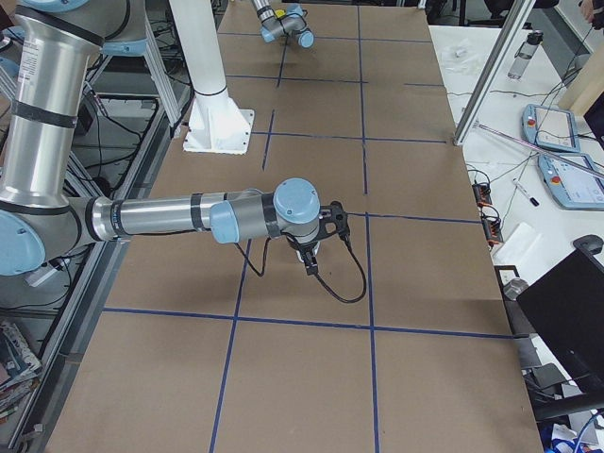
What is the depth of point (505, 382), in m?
0.924
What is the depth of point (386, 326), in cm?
101.0
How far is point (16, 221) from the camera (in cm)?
54.8
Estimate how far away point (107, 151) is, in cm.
242.2
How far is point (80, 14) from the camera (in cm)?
52.0
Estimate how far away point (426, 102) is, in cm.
162.1
